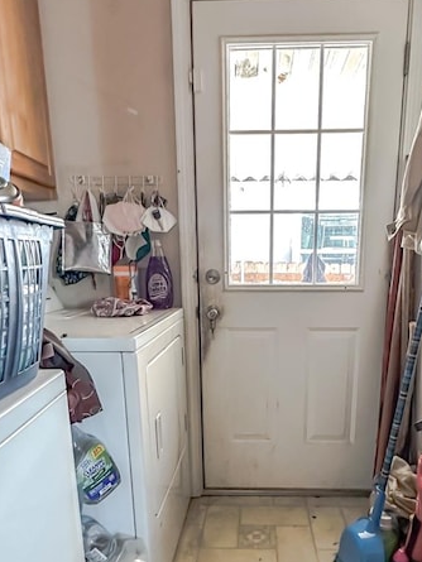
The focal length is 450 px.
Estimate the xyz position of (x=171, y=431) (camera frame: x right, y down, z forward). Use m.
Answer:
(-0.15, 0.58, 1.64)

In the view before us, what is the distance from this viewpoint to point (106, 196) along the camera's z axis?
6.81ft

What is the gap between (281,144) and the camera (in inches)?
78.9

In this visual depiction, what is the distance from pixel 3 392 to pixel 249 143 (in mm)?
1588

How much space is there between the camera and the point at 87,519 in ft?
4.13

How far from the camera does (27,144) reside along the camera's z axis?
1.84 metres

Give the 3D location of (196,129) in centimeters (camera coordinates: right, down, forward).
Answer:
(-5, -61, 203)

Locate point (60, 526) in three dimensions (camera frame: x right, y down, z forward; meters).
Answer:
(-0.28, 0.46, 0.78)

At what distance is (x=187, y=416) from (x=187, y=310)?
50cm

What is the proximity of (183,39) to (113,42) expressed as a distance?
0.30 m

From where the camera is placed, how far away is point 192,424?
6.73 feet

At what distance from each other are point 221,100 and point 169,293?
82 cm

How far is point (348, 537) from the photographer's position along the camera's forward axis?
4.51 feet

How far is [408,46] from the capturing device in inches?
75.5

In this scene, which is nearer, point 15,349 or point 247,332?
point 15,349

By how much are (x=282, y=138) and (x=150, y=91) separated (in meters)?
0.58

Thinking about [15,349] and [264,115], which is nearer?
[15,349]

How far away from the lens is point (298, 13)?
1.97m

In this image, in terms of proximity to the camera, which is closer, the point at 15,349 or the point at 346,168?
the point at 15,349

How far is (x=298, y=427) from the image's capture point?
2.03m

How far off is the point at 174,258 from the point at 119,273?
0.84ft
